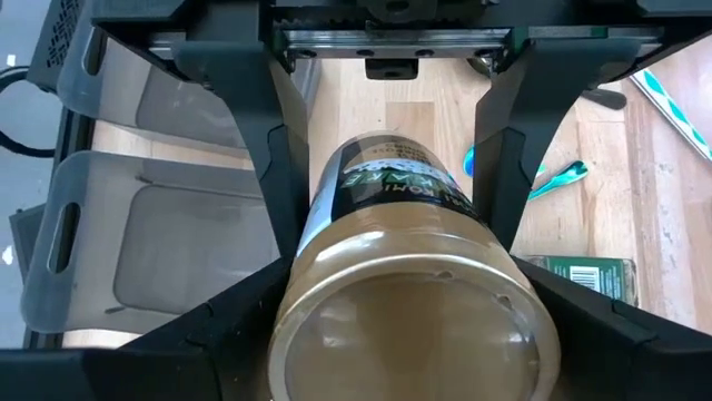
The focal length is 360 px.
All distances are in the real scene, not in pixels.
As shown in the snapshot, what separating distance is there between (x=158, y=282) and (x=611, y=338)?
36.4cm

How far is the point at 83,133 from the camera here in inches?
13.88

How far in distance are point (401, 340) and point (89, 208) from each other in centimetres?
33.6

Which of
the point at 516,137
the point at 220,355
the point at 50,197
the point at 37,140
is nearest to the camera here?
the point at 220,355

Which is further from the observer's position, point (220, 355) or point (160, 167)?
point (160, 167)

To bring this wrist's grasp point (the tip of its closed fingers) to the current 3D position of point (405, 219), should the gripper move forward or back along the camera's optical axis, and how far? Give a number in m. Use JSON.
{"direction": "back", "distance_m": 0.039}

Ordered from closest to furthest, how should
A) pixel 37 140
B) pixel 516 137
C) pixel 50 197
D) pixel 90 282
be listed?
pixel 516 137 < pixel 50 197 < pixel 90 282 < pixel 37 140

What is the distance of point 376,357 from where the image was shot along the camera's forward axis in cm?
6.8

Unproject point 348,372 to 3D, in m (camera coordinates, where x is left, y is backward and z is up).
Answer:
(0.002, -0.069, -0.032)

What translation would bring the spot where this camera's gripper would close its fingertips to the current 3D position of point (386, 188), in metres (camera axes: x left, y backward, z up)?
(0.004, 0.024, 0.023)

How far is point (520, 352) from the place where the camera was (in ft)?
0.220

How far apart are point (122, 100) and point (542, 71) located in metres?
0.369

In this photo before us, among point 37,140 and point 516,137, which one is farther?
point 37,140

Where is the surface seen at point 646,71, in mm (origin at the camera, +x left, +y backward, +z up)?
(-283, -350, 130)

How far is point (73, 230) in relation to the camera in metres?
0.294

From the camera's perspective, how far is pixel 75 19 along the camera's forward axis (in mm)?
675

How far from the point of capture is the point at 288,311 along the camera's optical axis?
6.2 cm

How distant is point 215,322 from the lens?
0.216ft

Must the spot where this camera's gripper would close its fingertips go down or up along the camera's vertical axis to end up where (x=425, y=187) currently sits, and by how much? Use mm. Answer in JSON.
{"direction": "up", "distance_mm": 23}

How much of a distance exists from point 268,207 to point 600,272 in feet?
0.935

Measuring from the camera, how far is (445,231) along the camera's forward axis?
0.067 metres

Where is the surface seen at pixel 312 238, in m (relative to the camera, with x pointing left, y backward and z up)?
(0.010, -0.079, -0.007)

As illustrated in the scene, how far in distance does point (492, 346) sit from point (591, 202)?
0.336 m

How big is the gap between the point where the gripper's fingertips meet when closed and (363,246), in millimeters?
48

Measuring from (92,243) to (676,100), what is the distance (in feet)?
1.862

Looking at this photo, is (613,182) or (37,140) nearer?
(613,182)

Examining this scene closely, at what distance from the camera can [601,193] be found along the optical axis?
0.339m
